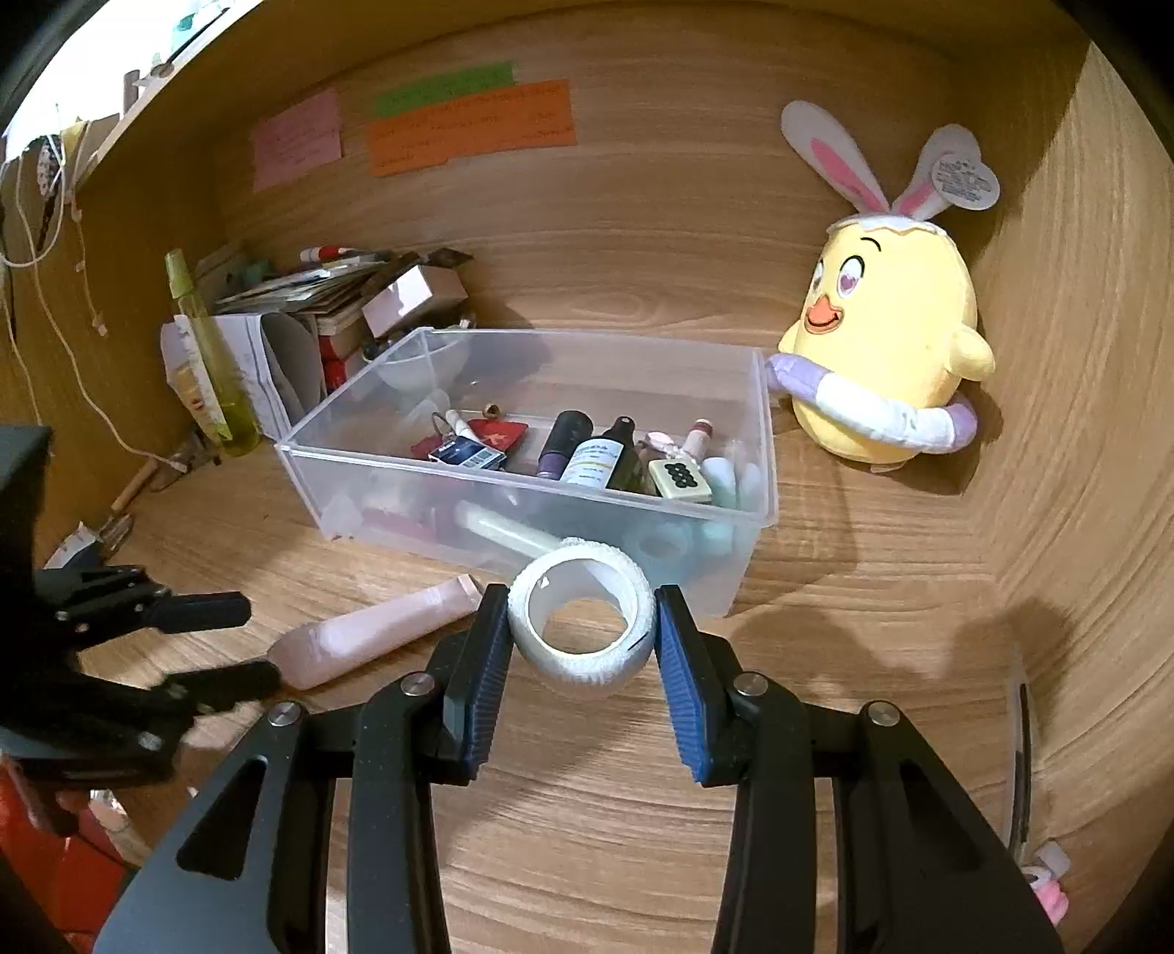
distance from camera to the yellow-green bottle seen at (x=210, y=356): 30 centimeters
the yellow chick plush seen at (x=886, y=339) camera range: 21 centimeters
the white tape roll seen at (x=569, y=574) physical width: 4 centimeters
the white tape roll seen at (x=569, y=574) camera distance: 12 centimeters
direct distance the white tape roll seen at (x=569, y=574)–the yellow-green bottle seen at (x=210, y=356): 41 centimeters
